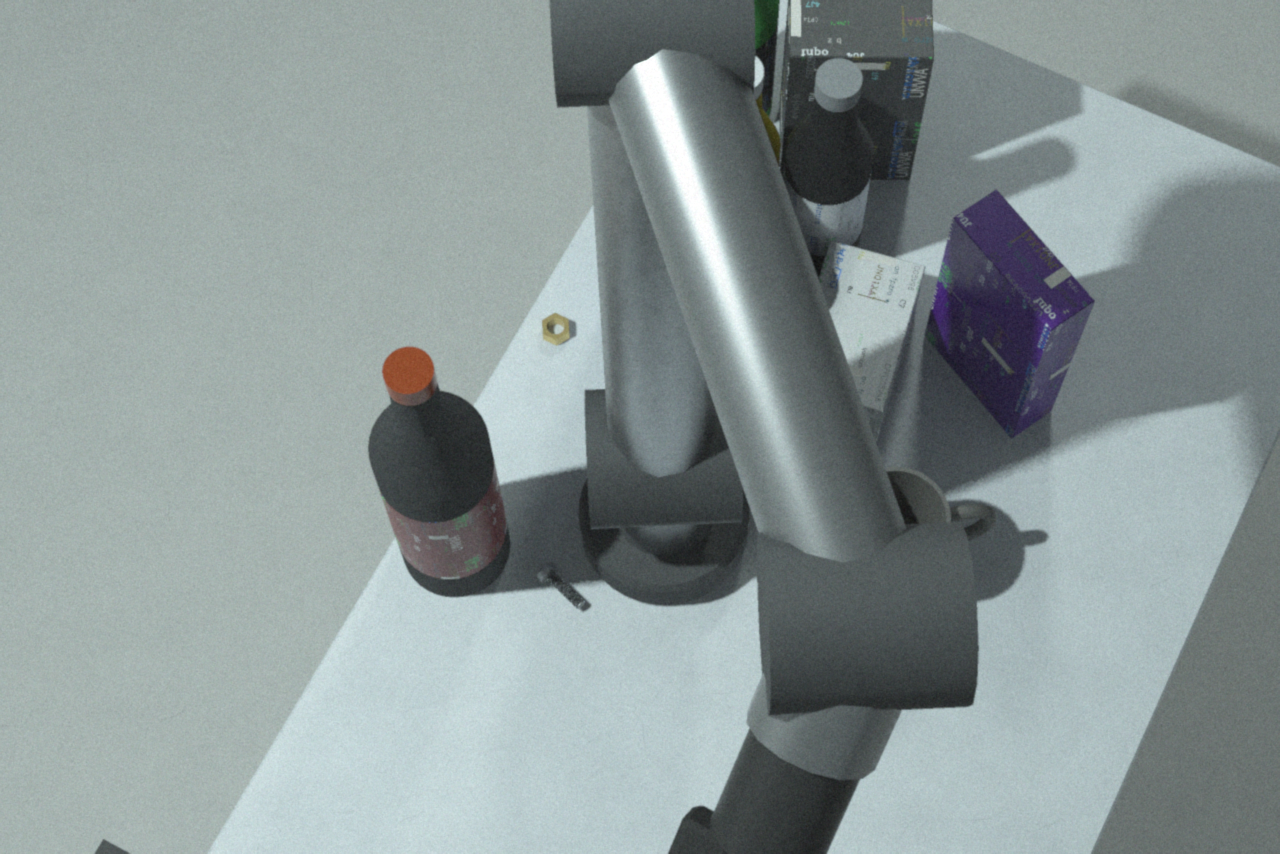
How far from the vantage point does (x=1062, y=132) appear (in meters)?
1.673

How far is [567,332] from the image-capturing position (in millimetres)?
1604

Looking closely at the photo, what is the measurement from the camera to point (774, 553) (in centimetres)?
104.9

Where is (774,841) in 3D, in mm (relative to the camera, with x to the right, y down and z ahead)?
(66, 203, 1085)

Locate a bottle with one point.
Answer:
[830, 162]

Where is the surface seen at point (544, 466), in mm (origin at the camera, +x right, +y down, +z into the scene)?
(-68, 28, 1575)

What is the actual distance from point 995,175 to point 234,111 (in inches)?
49.53

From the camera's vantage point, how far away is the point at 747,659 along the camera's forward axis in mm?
1518

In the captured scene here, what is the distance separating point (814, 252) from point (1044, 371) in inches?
7.89

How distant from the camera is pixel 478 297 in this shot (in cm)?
255.1

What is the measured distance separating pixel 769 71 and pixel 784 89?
0.031 meters

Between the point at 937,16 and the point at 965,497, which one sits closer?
the point at 965,497

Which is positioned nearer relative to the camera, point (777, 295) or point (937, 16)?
point (777, 295)

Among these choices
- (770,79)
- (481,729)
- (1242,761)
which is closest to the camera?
(481,729)

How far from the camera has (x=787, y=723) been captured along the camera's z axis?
1066mm

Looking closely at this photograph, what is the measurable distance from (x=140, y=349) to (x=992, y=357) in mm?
1298

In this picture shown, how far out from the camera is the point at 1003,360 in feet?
4.942

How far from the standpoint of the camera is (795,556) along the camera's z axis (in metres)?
1.047
